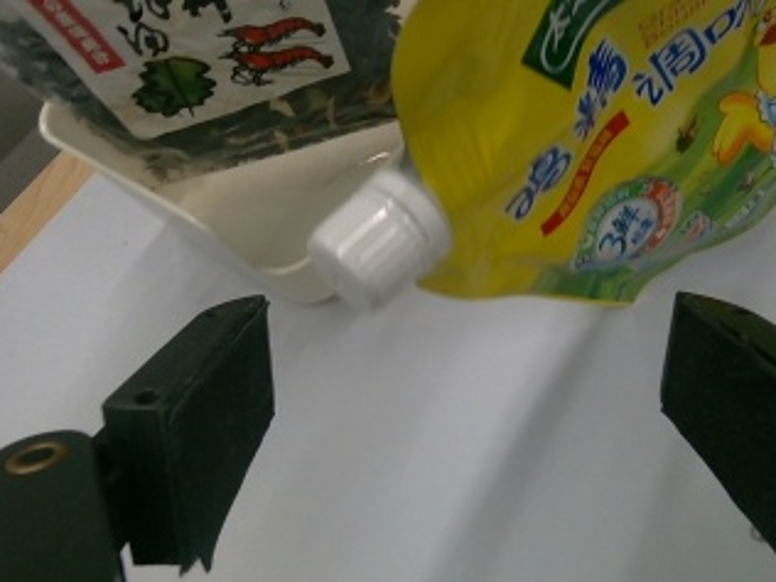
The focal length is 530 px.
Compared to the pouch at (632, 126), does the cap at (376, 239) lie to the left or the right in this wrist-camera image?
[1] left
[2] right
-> 1
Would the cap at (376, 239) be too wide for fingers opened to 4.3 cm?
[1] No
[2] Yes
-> 1
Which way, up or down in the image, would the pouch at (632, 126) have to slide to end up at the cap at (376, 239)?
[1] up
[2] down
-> 2
